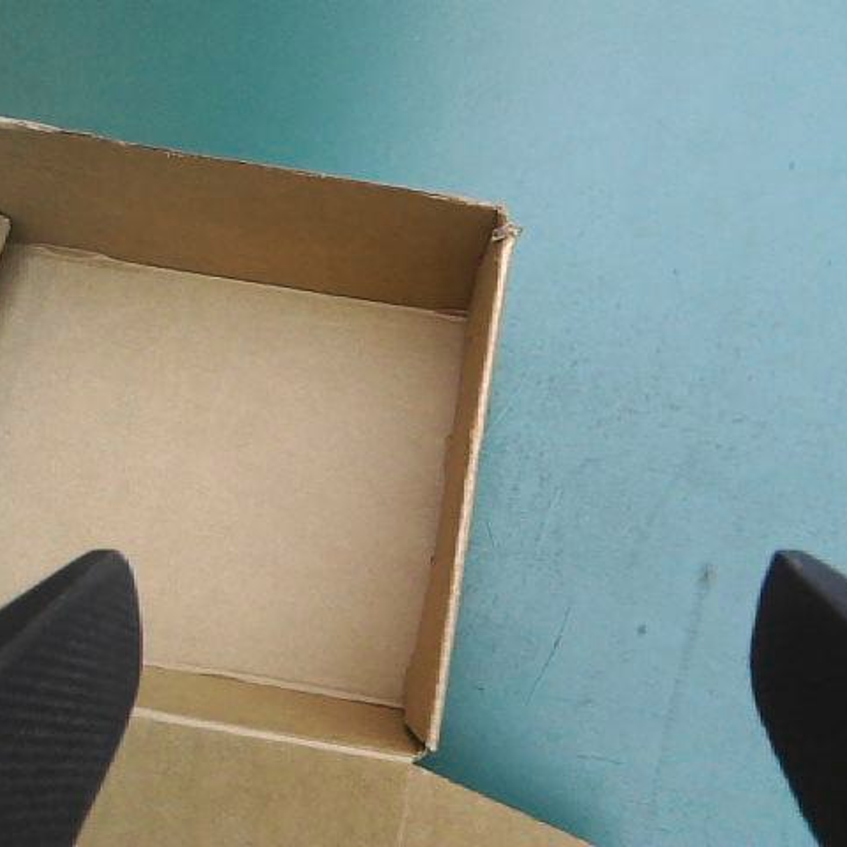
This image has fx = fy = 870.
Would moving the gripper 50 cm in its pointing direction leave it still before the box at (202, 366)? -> no
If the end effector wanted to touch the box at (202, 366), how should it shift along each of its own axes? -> Shift 11 cm to the left, 6 cm down and 28 cm forward.
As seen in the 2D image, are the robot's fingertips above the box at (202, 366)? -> No.
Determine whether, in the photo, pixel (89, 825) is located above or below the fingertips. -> In the photo, pixel (89, 825) is below the fingertips.
